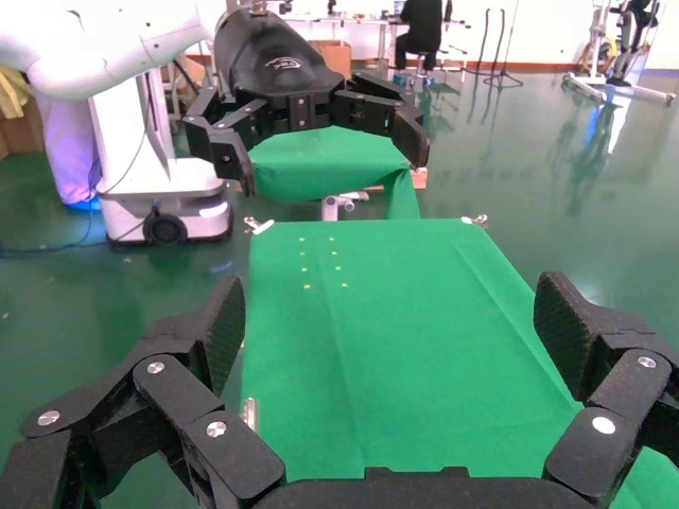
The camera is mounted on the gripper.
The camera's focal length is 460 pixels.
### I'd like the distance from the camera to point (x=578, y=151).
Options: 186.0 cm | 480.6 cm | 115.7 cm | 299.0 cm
299.0 cm

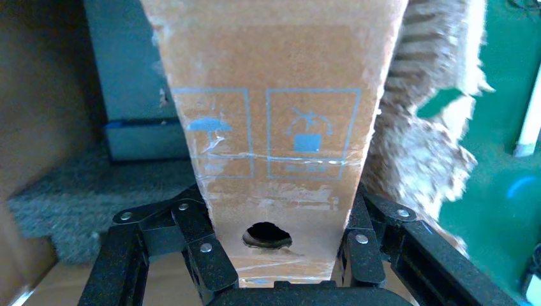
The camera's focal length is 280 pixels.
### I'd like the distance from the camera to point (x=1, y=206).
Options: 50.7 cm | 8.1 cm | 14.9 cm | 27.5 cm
27.5 cm

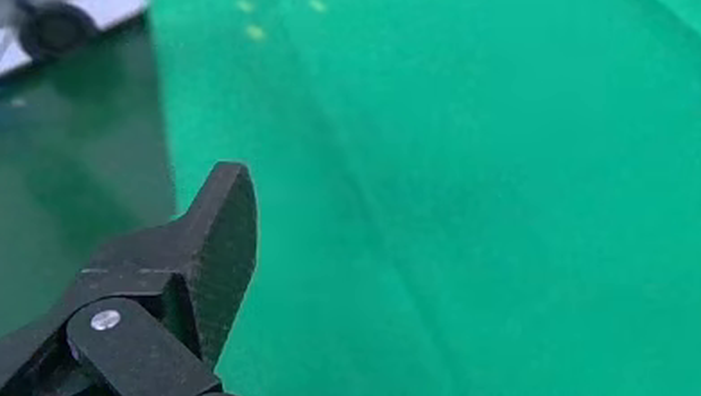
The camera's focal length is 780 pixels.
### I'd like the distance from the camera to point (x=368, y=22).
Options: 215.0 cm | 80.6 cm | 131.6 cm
80.6 cm

